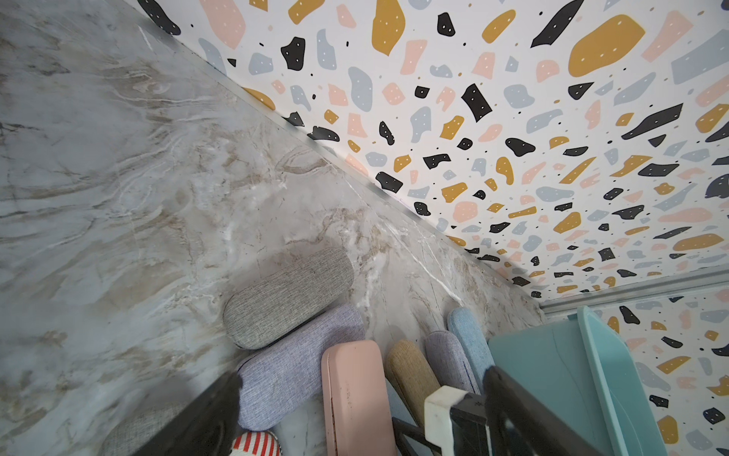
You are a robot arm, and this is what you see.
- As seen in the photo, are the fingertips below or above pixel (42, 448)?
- In the photo, the fingertips are above pixel (42, 448).
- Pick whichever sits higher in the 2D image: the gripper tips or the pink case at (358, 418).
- The gripper tips are higher in the 2D image.
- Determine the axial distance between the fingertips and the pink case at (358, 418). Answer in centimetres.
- Something like 8.1 cm.
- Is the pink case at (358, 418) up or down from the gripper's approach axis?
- Move down.
